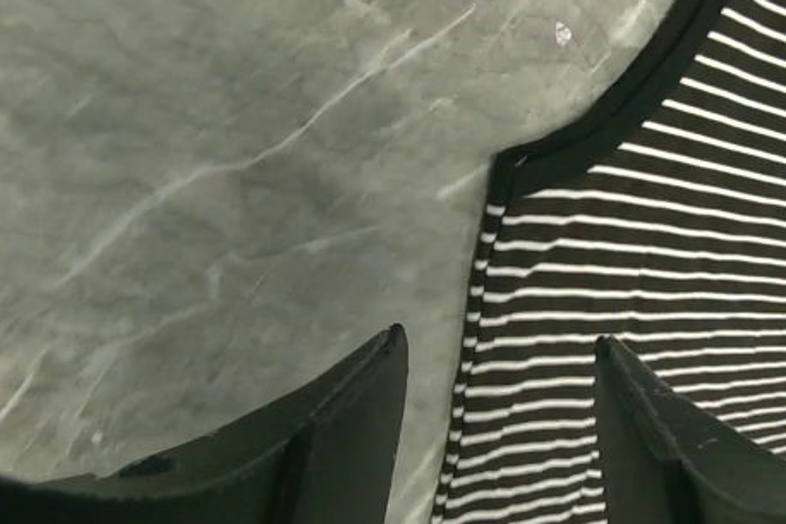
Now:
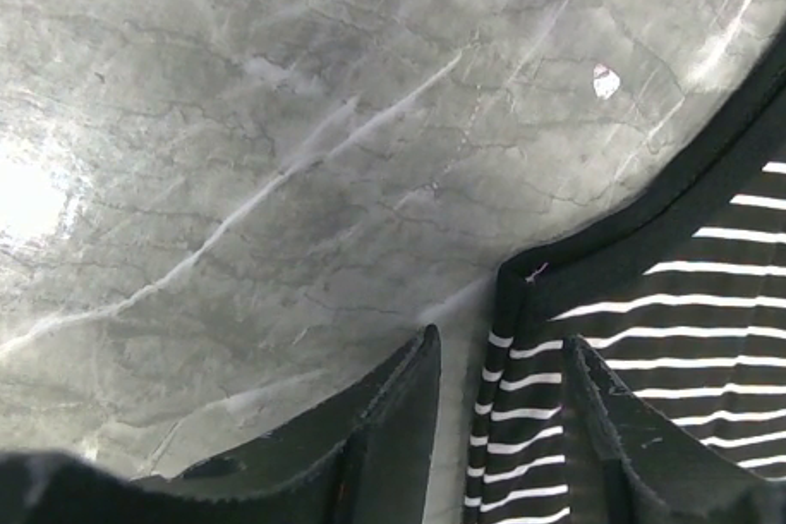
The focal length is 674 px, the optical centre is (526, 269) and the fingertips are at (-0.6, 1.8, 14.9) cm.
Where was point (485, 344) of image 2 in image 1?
[483, 216]
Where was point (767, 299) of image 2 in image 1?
[668, 203]
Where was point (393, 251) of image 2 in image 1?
[426, 141]
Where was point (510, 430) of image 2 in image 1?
[498, 284]
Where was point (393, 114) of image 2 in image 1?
[432, 42]
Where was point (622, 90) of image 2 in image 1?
[572, 40]
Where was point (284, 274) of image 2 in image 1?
[355, 150]
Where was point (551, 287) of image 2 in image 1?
[529, 173]
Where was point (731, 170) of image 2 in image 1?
[642, 103]
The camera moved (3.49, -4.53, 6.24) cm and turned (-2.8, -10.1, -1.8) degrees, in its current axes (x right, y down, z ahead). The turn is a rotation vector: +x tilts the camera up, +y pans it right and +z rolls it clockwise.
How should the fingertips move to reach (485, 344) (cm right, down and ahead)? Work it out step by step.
In image 1: (483, 216)
Lens distortion: small
Without the rotation = (483, 216) rotated by (2.8, 10.1, 1.8) degrees = (605, 183)
Shift in y = 183 - 344 = -161 px
Pixels from centre = 183 - 269 = -86 px
Depth = (focal length * move down - pixels from centre * move ahead) / shift = (674 * (-4.53) - (-86) * 6.24) / (-161) = (-3053.22 - (-536.64)) / (-161) = -2516.58 / (-161) = 15.6 cm
Right of the camera = (x - centre x) * depth / focal length = (485 - 526) * 15.6 / 674 = -0.9 cm
Down from the camera = (y - centre y) * depth / focal length = (344 - 269) * 15.6 / 674 = 1.7 cm
Offset = (right, down, depth) - fingertips = (-0.9, 1.7, 15.6) - (-0.6, 1.8, 14.9) = (-0.3, -0.1, 0.7) cm
Between the fingers? yes
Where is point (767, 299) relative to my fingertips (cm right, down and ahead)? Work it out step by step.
In image 1: (668, 203)
Lens distortion: small
Without the rotation = (668, 203) rotated by (2.8, 10.1, 1.8) degrees = (802, 172)
Shift in y = 172 - 299 = -127 px
Pixels from centre = 172 - 269 = -97 px
Depth = (focal length * move down - pixels from centre * move ahead) / shift = (674 * (-4.53) - (-97) * 6.24) / (-127) = (-3053.22 - (-605.28)) / (-127) = -2447.94 / (-127) = 19.3 cm
Right of the camera = (x - centre x) * depth / focal length = (767 - 526) * 19.3 / 674 = 6.9 cm
Down from the camera = (y - centre y) * depth / focal length = (299 - 269) * 19.3 / 674 = 0.9 cm
Offset = (right, down, depth) - fingertips = (6.9, 0.9, 19.3) - (-0.6, 1.8, 14.9) = (7.5, -0.9, 4.4) cm
Between the fingers? no
